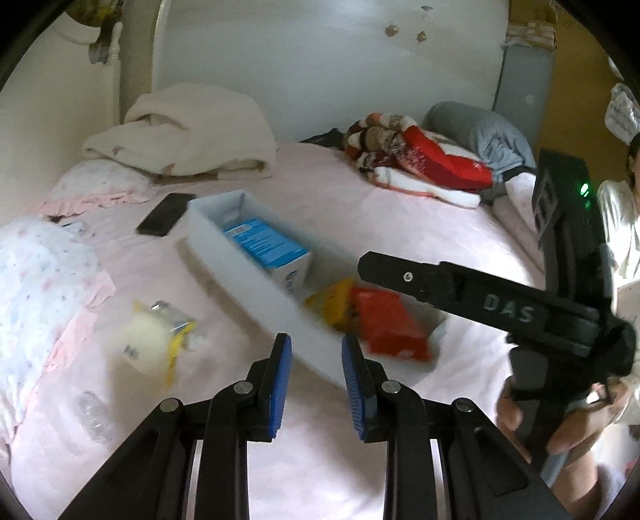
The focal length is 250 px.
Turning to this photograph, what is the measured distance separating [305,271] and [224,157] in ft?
1.517

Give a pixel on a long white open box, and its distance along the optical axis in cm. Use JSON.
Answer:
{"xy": [256, 280], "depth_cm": 23.5}

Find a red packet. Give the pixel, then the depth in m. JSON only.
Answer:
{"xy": [388, 328], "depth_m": 0.216}

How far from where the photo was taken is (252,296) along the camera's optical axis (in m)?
0.248

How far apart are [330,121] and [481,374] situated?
1.180 metres

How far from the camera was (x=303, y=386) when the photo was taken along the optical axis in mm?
260

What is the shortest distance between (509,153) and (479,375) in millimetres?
970

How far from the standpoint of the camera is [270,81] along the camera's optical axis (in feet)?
2.703

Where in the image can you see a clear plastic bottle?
(94, 416)

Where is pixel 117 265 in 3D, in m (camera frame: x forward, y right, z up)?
(0.336, -0.357, 0.024)

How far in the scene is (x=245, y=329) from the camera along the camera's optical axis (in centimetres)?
30.2

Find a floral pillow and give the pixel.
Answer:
[36, 272]

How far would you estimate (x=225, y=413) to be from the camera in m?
0.064

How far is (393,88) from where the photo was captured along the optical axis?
0.923 m

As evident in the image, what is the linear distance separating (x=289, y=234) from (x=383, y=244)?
0.240 m

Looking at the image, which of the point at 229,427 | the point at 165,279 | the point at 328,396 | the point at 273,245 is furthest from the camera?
the point at 165,279

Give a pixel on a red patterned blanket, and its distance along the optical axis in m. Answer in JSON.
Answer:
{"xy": [416, 160], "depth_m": 0.616}

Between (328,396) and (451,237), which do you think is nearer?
(328,396)

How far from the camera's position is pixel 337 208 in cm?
57.5

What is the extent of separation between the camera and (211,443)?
5.1 cm

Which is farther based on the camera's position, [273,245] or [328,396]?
[273,245]

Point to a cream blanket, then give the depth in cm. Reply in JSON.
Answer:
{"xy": [188, 132], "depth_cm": 53.3}

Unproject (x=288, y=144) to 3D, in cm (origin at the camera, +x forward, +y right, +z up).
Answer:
(99.7, -12.6, 60.8)
